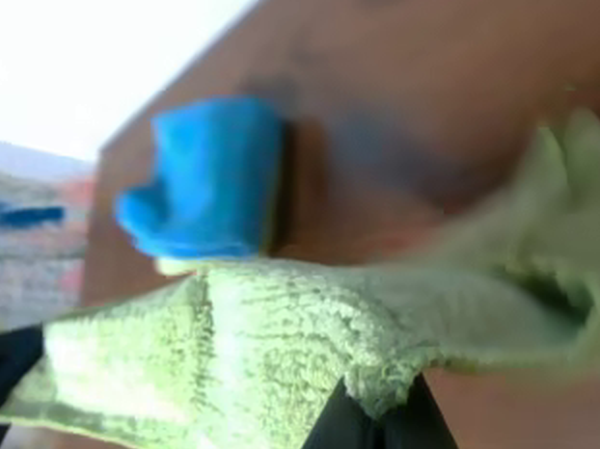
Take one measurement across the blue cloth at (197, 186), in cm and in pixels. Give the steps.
True span ≈ 13.3 cm
Opposite edges: (192, 257), (205, 101)
Span in the image = √((205 − 192)² + (257 − 101)²) = 157 px
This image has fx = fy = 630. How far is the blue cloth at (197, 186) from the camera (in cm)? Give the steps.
Depth = focal length × true span / span in the image = 630 × 13.3 / 157 = 53.4 cm
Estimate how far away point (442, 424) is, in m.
0.074
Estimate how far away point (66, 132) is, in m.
1.099
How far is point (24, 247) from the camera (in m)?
1.158
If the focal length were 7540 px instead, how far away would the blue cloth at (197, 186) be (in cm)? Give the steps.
Depth = focal length × true span / span in the image = 7540 × 13.3 / 157 = 638.7 cm
